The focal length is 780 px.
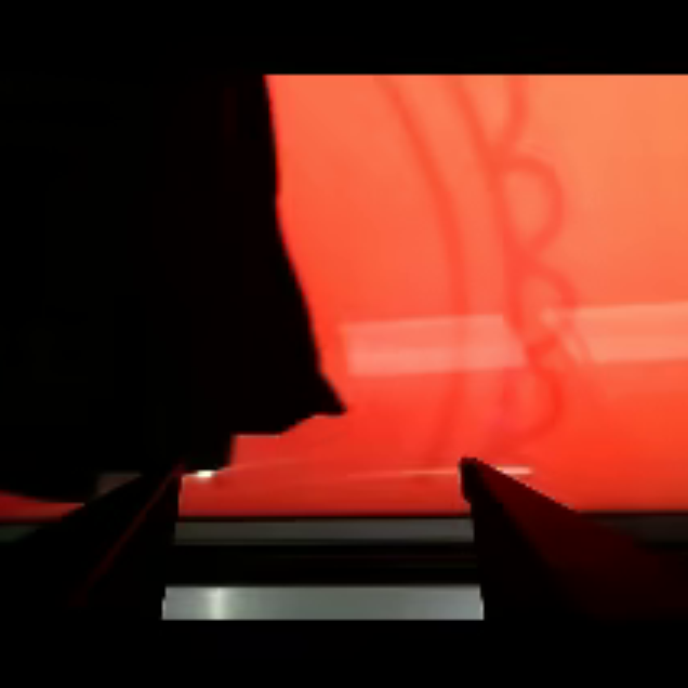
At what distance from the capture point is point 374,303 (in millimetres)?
275

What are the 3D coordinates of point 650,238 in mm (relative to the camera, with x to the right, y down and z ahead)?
(97, -34, 251)

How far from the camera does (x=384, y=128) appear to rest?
0.25 m

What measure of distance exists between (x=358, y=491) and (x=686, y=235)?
15.1 centimetres

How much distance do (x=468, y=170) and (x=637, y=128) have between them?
0.05m

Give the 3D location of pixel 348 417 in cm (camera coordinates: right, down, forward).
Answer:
(0.2, 2.8, 29.6)

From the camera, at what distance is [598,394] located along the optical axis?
0.28 m

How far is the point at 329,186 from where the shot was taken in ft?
0.86

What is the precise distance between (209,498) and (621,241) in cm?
18.8

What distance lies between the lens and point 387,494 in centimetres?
30.8

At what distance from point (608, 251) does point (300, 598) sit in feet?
0.64

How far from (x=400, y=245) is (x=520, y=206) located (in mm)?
41

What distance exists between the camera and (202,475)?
0.32 metres

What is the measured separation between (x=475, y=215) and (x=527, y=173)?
0.02 meters

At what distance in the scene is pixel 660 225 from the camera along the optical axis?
249 mm

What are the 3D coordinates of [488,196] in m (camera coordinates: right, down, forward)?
(0.047, -0.048, 0.256)

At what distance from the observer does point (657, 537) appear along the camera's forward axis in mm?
294

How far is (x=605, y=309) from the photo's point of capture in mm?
263
